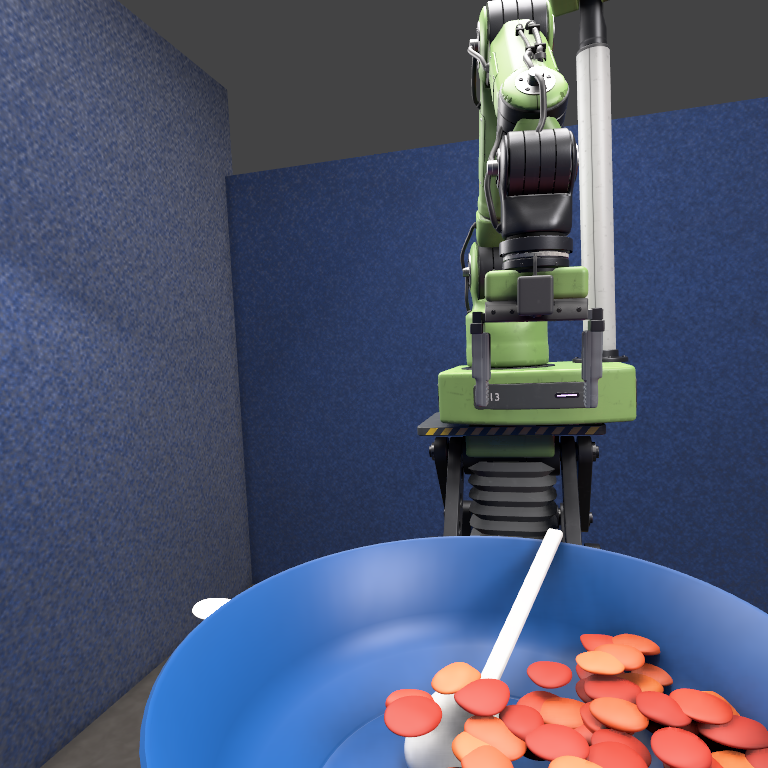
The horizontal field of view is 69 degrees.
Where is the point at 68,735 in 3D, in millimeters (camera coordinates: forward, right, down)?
(1555, -886, 987)

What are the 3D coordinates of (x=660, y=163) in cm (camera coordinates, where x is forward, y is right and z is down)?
(199.2, 99.4, -79.3)

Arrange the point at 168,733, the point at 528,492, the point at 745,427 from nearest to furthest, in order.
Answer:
the point at 168,733 < the point at 528,492 < the point at 745,427

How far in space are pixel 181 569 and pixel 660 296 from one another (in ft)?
6.678

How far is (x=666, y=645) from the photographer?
1.566 feet

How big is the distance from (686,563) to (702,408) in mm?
585

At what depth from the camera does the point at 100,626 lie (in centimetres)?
167.9

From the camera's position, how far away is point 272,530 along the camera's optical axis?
2.517 meters

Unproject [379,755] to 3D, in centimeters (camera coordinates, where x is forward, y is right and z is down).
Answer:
(45.7, -0.4, 30.6)

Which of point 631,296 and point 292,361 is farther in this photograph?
point 292,361

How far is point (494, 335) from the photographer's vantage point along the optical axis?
0.855m

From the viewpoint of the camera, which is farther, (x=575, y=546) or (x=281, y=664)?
(x=575, y=546)

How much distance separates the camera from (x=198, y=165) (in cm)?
225.2

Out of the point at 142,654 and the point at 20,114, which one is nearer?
the point at 20,114

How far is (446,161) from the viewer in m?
2.189

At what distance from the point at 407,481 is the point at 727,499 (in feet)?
3.920

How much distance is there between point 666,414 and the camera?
80.72 inches

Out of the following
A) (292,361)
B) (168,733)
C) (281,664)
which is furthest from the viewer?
(292,361)

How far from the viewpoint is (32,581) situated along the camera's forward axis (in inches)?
57.49

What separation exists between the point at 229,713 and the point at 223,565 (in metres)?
2.059

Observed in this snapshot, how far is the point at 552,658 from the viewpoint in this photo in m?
0.536

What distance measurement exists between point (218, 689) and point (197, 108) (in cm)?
236.7

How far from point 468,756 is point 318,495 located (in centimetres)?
212.2
